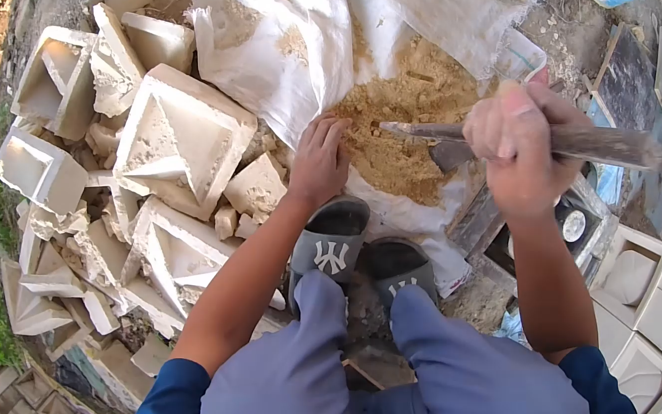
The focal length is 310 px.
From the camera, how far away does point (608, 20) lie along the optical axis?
1.364 ft

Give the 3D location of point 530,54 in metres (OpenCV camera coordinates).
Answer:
(0.403, -0.303, 0.464)

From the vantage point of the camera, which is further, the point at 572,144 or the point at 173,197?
the point at 173,197

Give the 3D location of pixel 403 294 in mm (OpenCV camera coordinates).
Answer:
(122, 152, 503)

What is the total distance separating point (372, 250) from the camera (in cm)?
55.0

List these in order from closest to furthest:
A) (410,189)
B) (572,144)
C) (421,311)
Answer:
1. (572,144)
2. (421,311)
3. (410,189)

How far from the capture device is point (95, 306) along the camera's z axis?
490mm

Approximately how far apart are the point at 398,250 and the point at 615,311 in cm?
60.8

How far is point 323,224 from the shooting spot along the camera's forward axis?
509mm

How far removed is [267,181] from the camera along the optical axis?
1.678 feet

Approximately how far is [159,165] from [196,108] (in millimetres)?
119

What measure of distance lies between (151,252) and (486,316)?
71.9cm

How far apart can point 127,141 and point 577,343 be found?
66.4 cm

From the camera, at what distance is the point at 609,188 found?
511 mm

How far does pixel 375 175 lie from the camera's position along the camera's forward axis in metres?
0.522

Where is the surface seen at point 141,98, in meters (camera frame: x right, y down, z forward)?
(-0.282, -0.154, 0.368)

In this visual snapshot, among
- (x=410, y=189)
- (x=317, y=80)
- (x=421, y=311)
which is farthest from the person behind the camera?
(x=410, y=189)

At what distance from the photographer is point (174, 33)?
0.409 metres

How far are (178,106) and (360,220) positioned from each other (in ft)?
1.157

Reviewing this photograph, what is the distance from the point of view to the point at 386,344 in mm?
606

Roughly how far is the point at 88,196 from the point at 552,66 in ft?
3.545

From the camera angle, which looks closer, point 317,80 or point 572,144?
point 572,144
